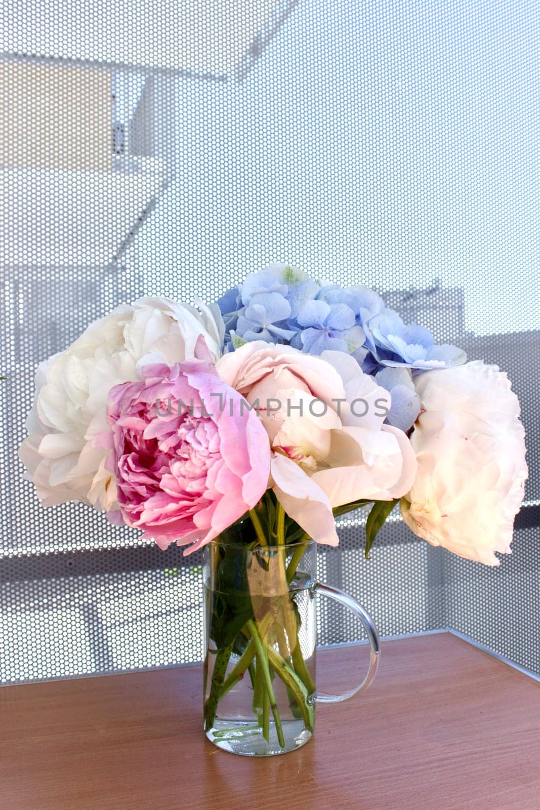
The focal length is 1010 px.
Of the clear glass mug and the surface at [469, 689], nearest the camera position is the clear glass mug.
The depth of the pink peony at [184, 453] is 564 millimetres.
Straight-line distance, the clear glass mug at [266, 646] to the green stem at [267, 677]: 22 millimetres.
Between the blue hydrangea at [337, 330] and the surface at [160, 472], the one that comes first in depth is the surface at [160, 472].
